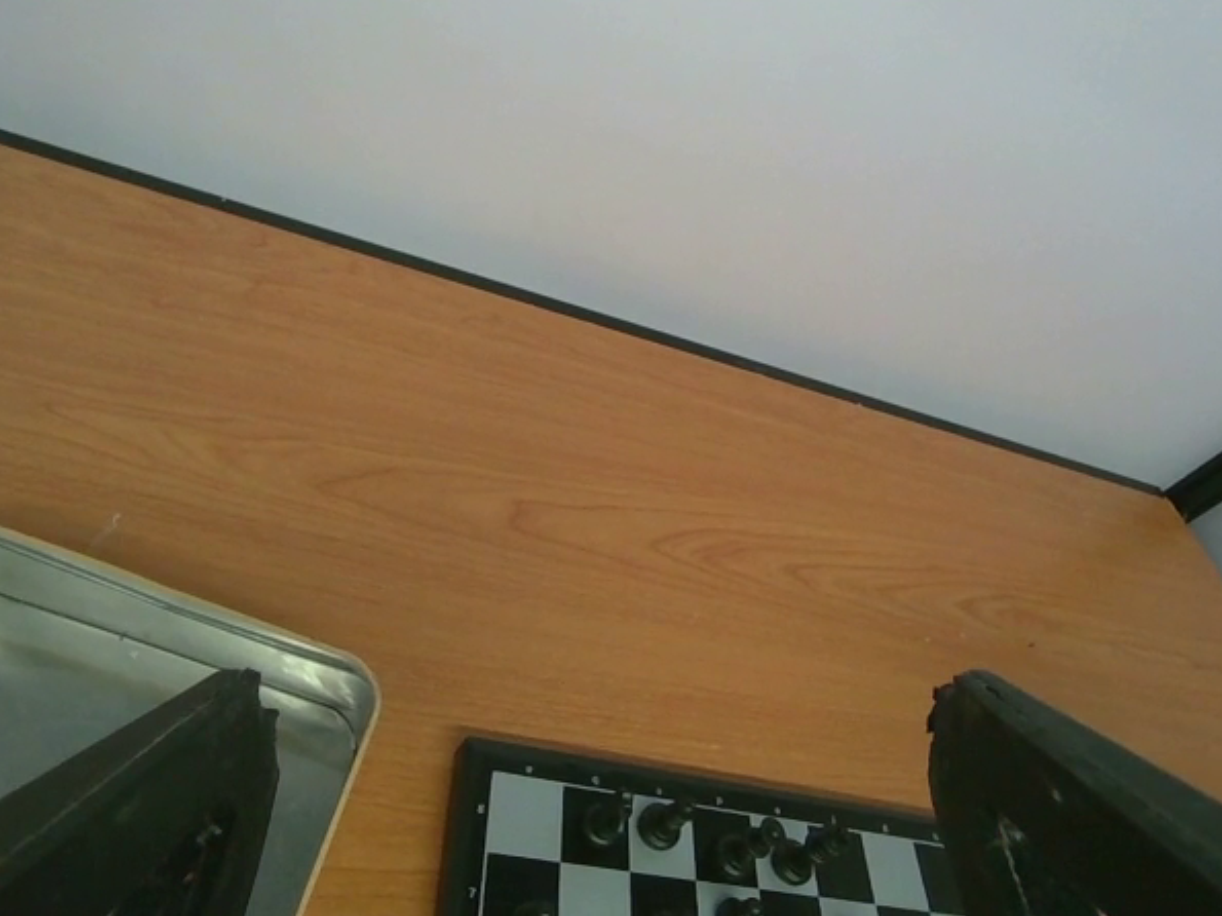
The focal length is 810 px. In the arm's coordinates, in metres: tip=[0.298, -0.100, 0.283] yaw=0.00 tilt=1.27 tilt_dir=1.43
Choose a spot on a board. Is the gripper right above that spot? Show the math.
Board: at (520, 849)
Going straight down, the gripper lands: below the image
Gap right in the image ≈ 0.072 m
Gap up in the image ≈ 0.074 m
Image right, in the arm's axes = (cos(yaw), sin(yaw)) = (cos(0.00), sin(0.00)) = (1.000, 0.000)
Image up, in the arm's axes = (-sin(yaw), cos(yaw)) = (0.000, 1.000)
Move = gap right * image right + gap up * image up = 0.072 * (1.000, 0.000) + 0.074 * (0.000, 1.000) = (0.072, 0.074) m
Target = tip + move = (0.298, -0.100) + (0.072, 0.074) = (0.370, -0.026) m
Length of the move = sqrt(0.072^2 + 0.074^2) = 0.103 m
Lined up (within 0.02 m)? 0.103 >= 0.02, so no
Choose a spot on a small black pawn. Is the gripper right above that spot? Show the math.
Small black pawn: at (606, 818)
Going straight down, the gripper lands: below the image
Gap right in the image ≈ 0.108 m
Gap up in the image ≈ 0.090 m
Image right, in the arm's axes = (cos(yaw), sin(yaw)) = (cos(0.00), sin(0.00)) = (1.000, 0.000)
Image up, in the arm's axes = (-sin(yaw), cos(yaw)) = (0.000, 1.000)
Move = gap right * image right + gap up * image up = 0.108 * (1.000, 0.000) + 0.090 * (0.000, 1.000) = (0.108, 0.090) m
Target = tip + move = (0.298, -0.100) + (0.108, 0.090) = (0.406, -0.010) m
Length of the move = sqrt(0.108^2 + 0.090^2) = 0.141 m
Lined up (within 0.02 m)? 0.141 >= 0.02, so no
